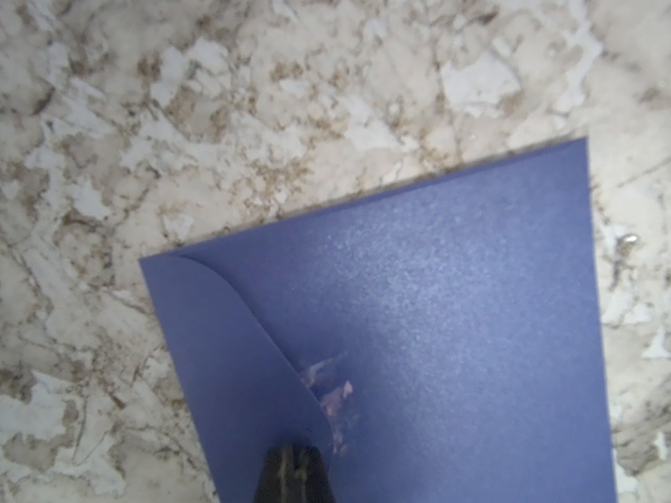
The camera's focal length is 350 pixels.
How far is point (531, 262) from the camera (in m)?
0.080
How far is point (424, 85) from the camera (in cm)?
7.5
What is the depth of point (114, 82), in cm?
7.7
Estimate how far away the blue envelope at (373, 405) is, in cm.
8.6
